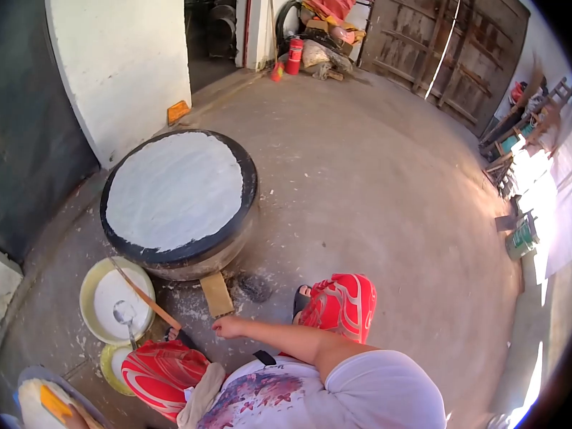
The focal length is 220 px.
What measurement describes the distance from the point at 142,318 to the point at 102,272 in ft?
0.75

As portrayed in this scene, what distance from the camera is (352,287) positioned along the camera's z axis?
18.00 inches

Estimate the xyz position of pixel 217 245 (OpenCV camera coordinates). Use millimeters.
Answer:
(-193, 90, 601)

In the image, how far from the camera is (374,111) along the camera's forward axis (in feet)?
6.20

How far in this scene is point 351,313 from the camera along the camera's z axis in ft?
1.42

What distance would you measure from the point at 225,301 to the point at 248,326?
0.938ft

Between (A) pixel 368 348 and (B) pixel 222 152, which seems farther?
(B) pixel 222 152

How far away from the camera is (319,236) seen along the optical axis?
1.02m

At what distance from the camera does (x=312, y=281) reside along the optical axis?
35.12 inches

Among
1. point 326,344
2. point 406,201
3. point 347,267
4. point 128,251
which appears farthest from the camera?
point 406,201

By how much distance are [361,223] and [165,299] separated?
1.00 meters

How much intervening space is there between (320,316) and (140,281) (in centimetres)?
60.3

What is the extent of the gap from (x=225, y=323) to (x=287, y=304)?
0.37 m

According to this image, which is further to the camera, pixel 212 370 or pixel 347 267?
pixel 347 267

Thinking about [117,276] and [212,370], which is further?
[117,276]

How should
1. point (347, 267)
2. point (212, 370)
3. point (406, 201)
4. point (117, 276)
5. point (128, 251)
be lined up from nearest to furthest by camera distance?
1. point (212, 370)
2. point (128, 251)
3. point (117, 276)
4. point (347, 267)
5. point (406, 201)

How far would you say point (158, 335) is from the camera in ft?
2.11

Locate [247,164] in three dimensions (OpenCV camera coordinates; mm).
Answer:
(-138, -181, 772)

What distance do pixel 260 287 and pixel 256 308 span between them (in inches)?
3.42

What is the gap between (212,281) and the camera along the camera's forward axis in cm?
70.0

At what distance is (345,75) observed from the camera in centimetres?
213.2

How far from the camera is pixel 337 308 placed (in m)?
0.45

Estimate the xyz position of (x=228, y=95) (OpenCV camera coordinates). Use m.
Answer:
(-0.461, -0.998, 1.603)
